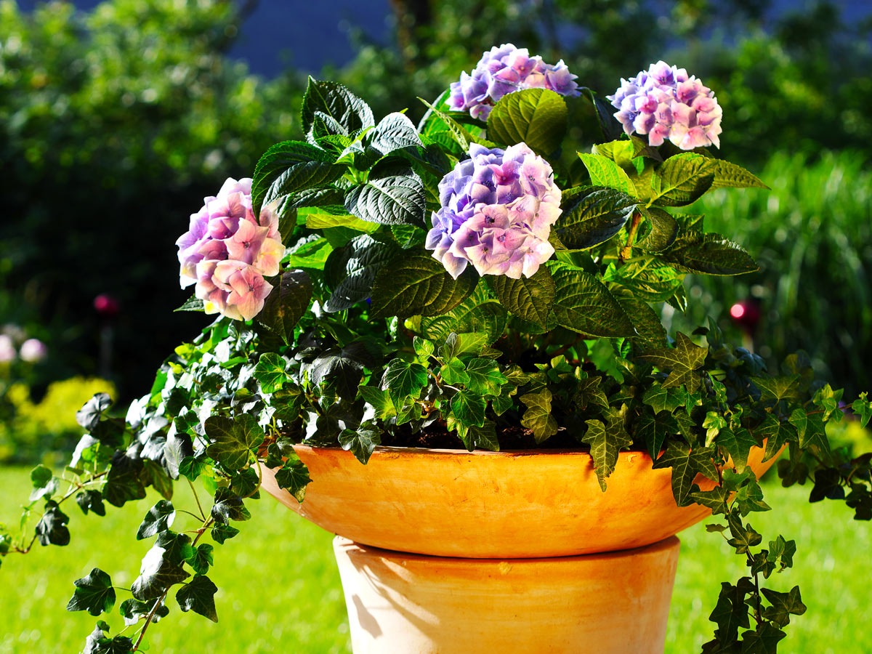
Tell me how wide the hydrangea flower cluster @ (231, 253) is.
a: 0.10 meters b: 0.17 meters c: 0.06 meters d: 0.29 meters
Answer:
a
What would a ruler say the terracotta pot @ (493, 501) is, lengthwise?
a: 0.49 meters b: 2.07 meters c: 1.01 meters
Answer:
a
